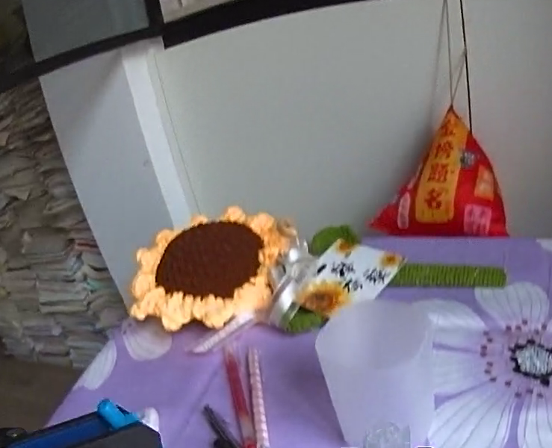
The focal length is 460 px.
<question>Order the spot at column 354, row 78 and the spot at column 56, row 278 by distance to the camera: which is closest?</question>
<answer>The spot at column 354, row 78</answer>
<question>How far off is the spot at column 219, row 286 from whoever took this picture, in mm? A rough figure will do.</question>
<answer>484 millimetres</answer>
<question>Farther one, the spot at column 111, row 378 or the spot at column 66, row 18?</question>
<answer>The spot at column 66, row 18</answer>
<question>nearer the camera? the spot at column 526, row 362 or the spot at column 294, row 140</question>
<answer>The spot at column 526, row 362</answer>
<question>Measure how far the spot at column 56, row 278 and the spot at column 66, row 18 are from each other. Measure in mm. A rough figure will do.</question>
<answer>762 millimetres</answer>
